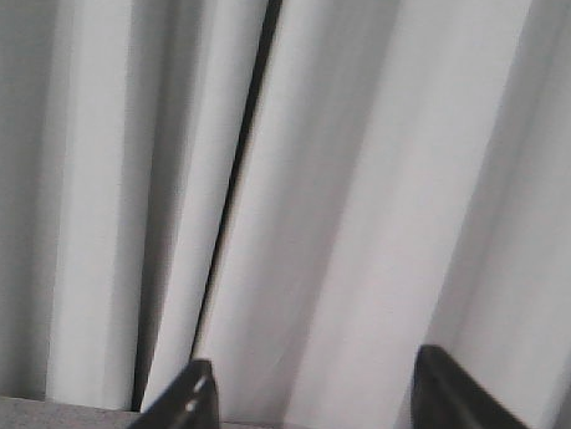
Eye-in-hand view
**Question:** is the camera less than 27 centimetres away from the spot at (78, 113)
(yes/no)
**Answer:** no

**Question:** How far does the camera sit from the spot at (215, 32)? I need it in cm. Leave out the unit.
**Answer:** 51.6

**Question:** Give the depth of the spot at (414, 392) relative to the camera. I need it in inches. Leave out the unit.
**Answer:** 4.2

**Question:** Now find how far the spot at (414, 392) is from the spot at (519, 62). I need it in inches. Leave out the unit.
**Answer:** 19.3

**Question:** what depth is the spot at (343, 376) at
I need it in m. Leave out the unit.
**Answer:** 0.678

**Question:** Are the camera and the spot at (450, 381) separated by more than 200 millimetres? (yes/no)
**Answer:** no

